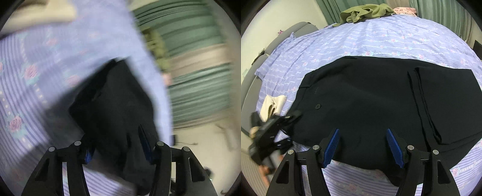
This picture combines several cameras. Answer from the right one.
How far into the scene is the bed seen at (x=376, y=39), counting from the camera? No need to be exact.
Answer:
approx. 13 inches
what is distance of the spot at pixel (x=374, y=179) to the camera
No need to be exact.
Answer:
approx. 5 inches
Work out how far the bed seen at (x=376, y=39) is from the spot at pixel (x=346, y=145). No need to be exact.
Answer:
approx. 15 inches
Tell me how far into the scene the spot at pixel (x=421, y=111) sits, measured from the camera. No need to be exact.
Answer:
approx. 6 inches
Does the spot at pixel (x=342, y=110) fall at a range of less than 20 inches from the camera? (Y/N)
Answer:
Y
